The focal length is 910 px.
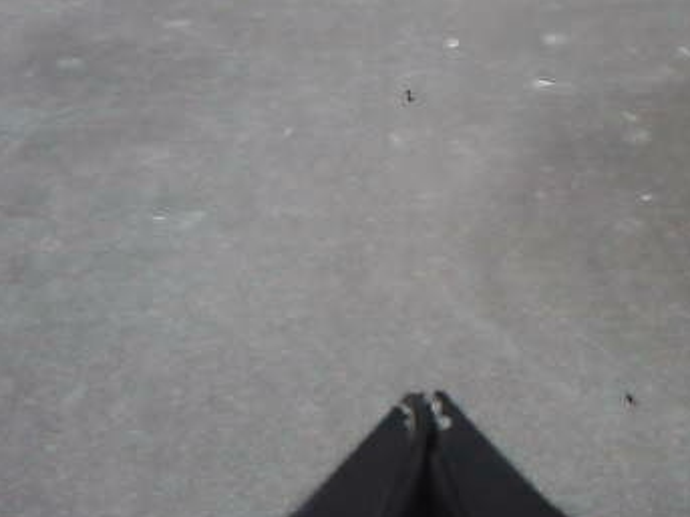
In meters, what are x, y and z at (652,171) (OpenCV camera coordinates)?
(0.150, -0.042, 0.435)

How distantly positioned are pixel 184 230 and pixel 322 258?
6.7 centimetres

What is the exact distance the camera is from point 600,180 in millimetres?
432

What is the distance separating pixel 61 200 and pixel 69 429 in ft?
0.517

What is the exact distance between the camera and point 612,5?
0.624m

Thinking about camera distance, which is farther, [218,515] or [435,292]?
[435,292]

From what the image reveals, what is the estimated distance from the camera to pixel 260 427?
30.8 cm

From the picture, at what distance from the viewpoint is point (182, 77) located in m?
0.555

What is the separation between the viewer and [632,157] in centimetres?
44.7

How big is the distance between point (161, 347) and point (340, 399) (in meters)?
0.074

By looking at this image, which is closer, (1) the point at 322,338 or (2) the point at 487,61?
(1) the point at 322,338

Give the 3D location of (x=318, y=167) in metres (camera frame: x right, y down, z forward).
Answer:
(-0.013, -0.045, 0.454)

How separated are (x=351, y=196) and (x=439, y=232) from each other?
0.052 metres

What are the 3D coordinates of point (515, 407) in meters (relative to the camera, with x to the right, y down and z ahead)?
(0.058, 0.051, 0.308)

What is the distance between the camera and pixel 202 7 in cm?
66.0

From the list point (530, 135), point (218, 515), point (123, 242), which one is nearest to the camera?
point (218, 515)

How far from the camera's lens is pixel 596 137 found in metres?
0.467

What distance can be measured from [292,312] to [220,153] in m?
0.143

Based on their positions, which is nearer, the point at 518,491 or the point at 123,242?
the point at 518,491

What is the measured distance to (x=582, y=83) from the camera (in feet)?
1.714

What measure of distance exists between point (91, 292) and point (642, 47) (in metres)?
0.372

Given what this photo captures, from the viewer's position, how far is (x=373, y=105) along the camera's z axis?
0.509 m

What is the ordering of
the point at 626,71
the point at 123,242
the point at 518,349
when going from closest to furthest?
the point at 518,349 → the point at 123,242 → the point at 626,71
